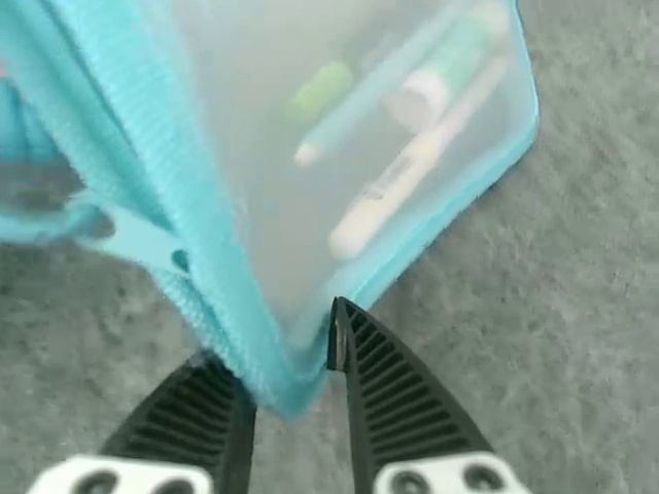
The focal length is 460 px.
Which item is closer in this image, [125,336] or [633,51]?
[125,336]

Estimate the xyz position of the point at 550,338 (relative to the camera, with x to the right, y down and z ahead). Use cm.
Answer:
(10.0, 4.3, 22.2)

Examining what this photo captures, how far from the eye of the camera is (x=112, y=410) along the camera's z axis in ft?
0.60

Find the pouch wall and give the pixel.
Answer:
(278,205)

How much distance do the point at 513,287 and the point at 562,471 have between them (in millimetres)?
89

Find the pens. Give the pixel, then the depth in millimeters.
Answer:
(412, 154), 175 millimeters

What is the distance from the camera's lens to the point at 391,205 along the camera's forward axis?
0.17 metres

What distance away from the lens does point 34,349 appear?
0.587 feet

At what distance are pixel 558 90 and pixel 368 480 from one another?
22.3cm

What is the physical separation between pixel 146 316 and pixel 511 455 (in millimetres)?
172

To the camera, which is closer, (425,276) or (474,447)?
(474,447)

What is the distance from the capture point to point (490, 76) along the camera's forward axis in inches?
7.59

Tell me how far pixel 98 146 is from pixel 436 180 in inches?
5.27

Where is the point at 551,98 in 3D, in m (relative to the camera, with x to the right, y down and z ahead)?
(0.106, -0.075, 0.233)

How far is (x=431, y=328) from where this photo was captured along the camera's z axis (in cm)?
21.1

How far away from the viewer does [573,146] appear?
0.23 meters

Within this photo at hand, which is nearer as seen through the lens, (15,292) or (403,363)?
(403,363)

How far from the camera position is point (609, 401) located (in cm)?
22.5

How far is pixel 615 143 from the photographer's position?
238mm
